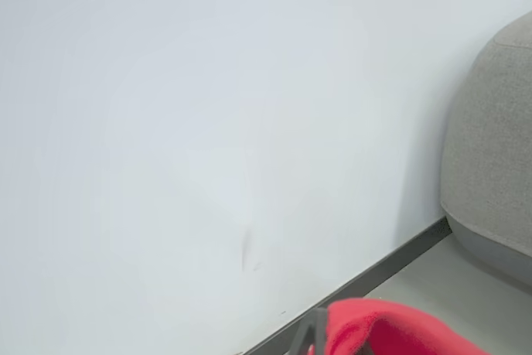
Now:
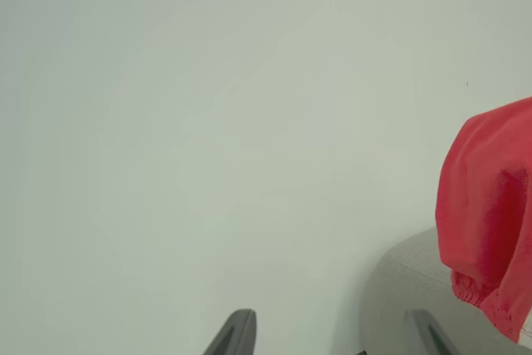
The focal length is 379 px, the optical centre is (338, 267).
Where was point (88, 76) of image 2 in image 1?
out of view
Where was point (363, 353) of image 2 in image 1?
[442, 221]
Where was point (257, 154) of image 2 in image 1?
out of view
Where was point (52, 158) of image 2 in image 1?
out of view
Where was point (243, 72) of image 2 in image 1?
out of view
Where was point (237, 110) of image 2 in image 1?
out of view
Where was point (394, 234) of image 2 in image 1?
[488, 22]
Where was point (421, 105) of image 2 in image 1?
out of view
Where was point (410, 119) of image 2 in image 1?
out of view
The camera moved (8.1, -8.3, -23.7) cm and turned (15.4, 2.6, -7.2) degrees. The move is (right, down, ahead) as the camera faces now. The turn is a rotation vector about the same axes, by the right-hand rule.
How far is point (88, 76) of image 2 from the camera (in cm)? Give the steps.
In image 1: out of view, so can't triangulate
Depth by eye ≈ 38.1 cm
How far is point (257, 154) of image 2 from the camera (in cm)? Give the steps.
In image 1: out of view, so can't triangulate
Depth by eye ≈ 53.4 cm
